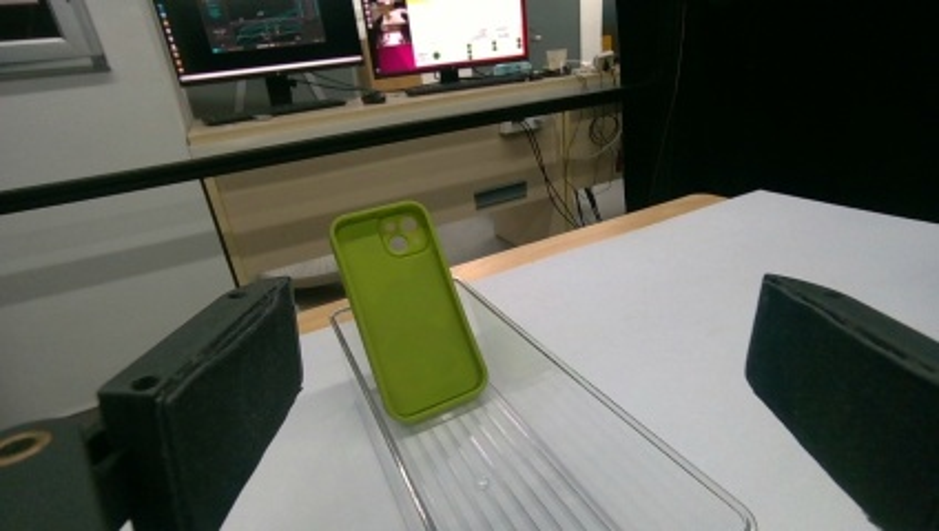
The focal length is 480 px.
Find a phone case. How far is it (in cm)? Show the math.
Pixel: (428, 366)
Edge pixels: (375, 209), (443, 410)
Apparent size = √((443 − 375)² + (410 − 209)²) = 212 px
Physical size ≈ 15.4 cm
Depth = focal length × physical size / apparent size = 480 × 15.4 / 212 = 34.9 cm
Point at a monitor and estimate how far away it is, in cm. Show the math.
Pixel: (432, 36)
Edge pixels: (368, 42), (525, 42)
Apparent size = 525 − 368 = 157 px
Physical size ≈ 59.3 cm
Depth = focal length × physical size / apparent size = 480 × 59.3 / 157 = 181.3 cm
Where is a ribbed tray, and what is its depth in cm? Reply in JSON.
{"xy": [537, 459], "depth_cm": 29.1}
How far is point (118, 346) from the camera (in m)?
1.288
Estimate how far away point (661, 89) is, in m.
1.433
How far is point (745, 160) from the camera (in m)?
1.437
